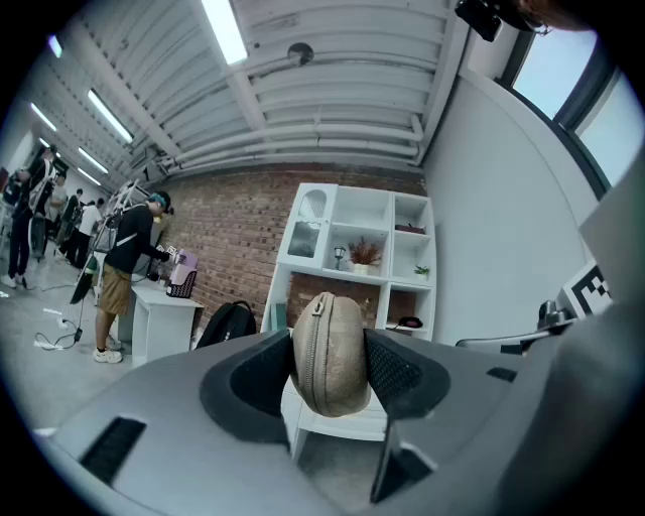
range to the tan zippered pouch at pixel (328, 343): 7.2 centimetres.
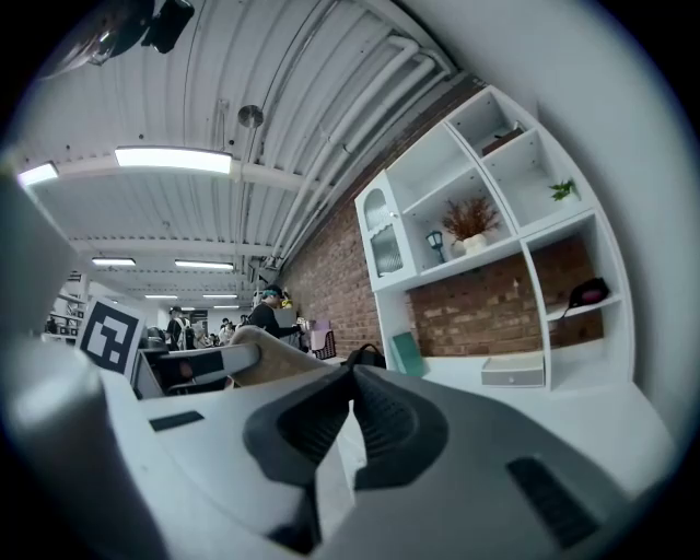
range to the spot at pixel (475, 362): 61.9 centimetres.
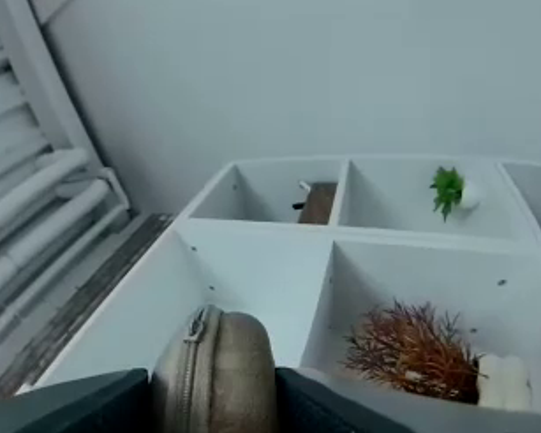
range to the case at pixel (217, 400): 6.5 centimetres.
